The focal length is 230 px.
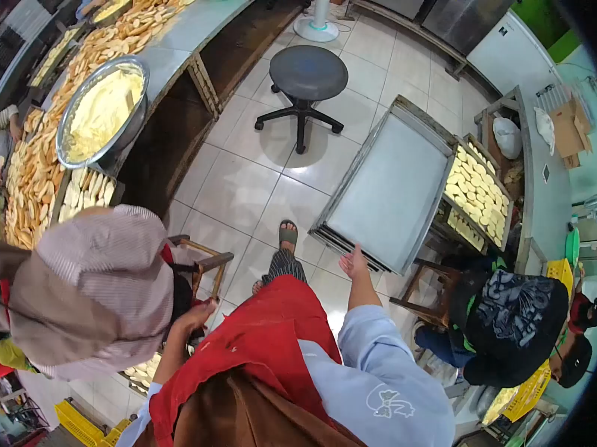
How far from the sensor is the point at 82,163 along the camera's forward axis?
0.478 metres

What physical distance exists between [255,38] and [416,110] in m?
1.262

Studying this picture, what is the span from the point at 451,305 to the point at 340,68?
117.2 cm

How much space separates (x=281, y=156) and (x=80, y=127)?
1.091 m

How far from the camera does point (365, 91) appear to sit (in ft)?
4.650

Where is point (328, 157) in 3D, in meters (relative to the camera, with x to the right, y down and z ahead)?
(0.191, -0.407, 1.373)

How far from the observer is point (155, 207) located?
45.83 inches

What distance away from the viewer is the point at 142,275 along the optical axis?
0.404 metres

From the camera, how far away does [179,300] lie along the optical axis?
0.572 metres

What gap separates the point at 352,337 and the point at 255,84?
1542 millimetres

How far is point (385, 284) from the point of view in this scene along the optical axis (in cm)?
133.5

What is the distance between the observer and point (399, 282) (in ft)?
4.321

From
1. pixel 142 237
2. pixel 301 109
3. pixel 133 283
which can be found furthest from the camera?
pixel 301 109

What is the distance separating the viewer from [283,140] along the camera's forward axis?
1.327 m

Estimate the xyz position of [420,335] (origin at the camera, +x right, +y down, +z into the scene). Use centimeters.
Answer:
(80.8, 72.4, 121.3)

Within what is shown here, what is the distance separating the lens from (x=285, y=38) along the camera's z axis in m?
1.364

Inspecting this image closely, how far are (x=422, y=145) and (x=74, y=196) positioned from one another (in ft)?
4.867

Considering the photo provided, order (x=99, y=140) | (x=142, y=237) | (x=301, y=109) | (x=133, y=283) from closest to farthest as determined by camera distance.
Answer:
(x=133, y=283) < (x=142, y=237) < (x=99, y=140) < (x=301, y=109)

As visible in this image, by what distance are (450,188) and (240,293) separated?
1235mm

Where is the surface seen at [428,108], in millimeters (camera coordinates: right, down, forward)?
(1043, -878, 1423)

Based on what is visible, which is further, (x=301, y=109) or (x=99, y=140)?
(x=301, y=109)

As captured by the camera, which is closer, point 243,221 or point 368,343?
point 368,343

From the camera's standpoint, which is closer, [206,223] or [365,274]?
[365,274]
